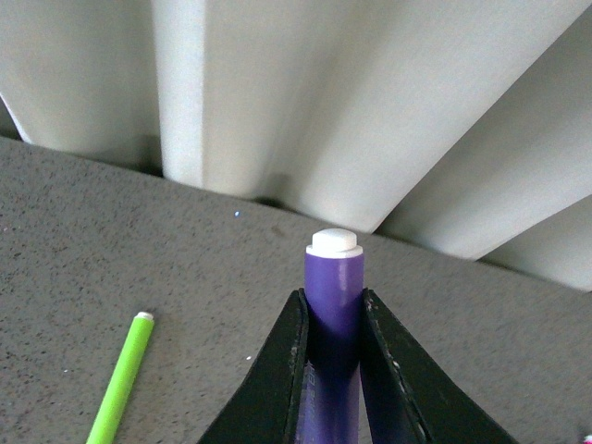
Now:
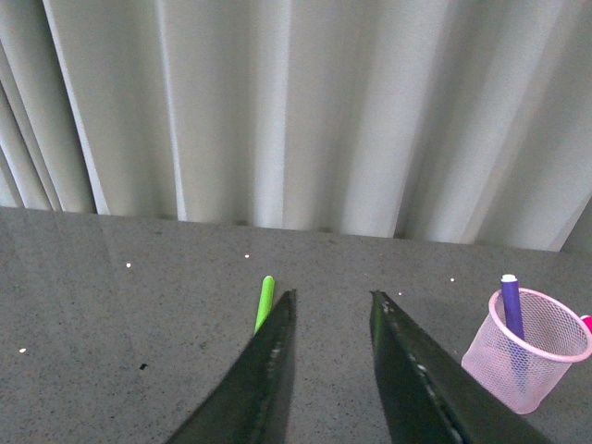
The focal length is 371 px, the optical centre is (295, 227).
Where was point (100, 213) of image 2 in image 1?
out of view
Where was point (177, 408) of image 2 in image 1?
out of view
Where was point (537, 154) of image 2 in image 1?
[548, 233]
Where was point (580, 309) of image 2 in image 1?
out of view
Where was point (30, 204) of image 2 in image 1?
out of view
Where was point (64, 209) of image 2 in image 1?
out of view
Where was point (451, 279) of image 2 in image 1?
hidden
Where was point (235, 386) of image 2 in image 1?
on the gripper
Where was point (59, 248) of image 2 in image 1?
out of view
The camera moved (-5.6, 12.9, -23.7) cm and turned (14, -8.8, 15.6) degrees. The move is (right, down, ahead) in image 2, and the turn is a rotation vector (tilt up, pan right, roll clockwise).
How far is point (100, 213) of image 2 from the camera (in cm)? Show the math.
Match in image 1: out of view, so can't triangulate
Depth ≈ 61.6 cm
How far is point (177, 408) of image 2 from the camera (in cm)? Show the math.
Match in image 1: out of view, so can't triangulate
Depth ≈ 34.3 cm
